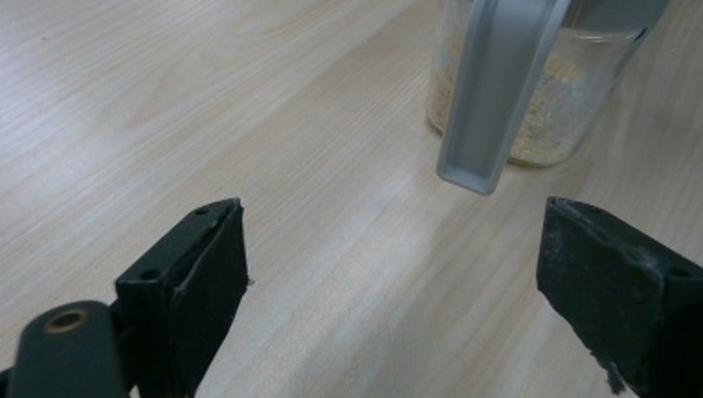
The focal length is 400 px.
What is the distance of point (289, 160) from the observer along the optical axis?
18.5cm

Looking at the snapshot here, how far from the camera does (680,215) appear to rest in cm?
15.9

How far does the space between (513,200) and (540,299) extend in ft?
0.142

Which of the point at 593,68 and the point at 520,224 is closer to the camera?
the point at 593,68

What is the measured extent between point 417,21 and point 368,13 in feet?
0.106

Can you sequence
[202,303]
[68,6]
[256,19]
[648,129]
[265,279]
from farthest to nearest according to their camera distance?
[68,6] > [256,19] > [648,129] > [265,279] > [202,303]

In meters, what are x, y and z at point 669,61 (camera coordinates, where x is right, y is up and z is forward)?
(0.176, 0.076, 0.212)

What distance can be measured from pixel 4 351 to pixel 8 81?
168 mm

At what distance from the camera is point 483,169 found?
0.449 feet

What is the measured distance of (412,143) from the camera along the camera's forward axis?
0.615 ft

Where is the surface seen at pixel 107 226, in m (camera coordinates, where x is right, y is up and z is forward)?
(-0.103, -0.012, 0.170)

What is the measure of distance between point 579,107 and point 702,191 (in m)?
0.073

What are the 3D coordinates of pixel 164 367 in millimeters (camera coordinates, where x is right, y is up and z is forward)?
(-31, -28, 67)

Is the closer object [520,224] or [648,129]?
[520,224]

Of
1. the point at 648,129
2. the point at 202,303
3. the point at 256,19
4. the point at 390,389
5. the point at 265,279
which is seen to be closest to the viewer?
the point at 202,303

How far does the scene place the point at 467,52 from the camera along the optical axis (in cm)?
11.2

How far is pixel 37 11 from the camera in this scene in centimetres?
27.2

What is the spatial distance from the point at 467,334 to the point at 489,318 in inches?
0.41

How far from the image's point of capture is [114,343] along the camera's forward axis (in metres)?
0.058

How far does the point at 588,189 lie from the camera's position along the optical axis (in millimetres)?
168

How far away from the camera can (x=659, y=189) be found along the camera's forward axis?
166mm

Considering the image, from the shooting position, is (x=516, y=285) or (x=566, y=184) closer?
(x=516, y=285)

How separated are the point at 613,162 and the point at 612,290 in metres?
0.132
